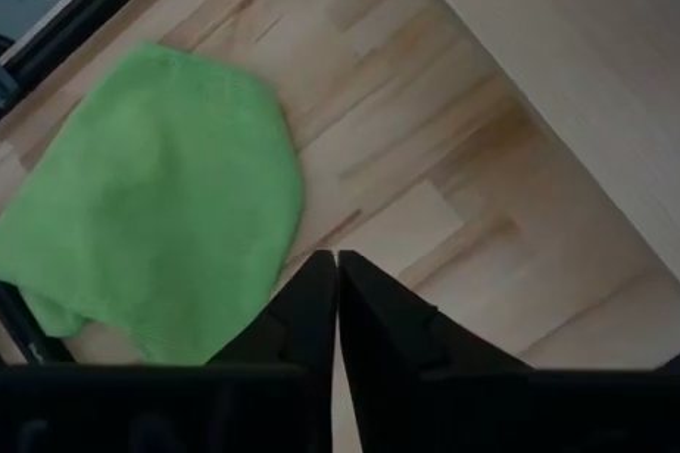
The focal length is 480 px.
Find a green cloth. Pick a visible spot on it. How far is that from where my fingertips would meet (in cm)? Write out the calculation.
Where the fingertips would meet: pixel (341, 279), depth: about 11.0 cm
Green cloth: pixel (137, 241), depth: about 32.7 cm
Forward = object depth - fingertip depth = 32.7 - 11.0 = 21.7 cm
Right of the fingertips: about -11.9 cm
Down from the fingertips: about 1.3 cm
Distance = sqrt(forward^2 + right^2 + down^2) = sqrt(21.7^2 + (-11.9)^2 + 1.3^2) = 24.8 cm
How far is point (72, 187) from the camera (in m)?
0.338
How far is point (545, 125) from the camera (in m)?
0.188
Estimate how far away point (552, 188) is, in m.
0.320
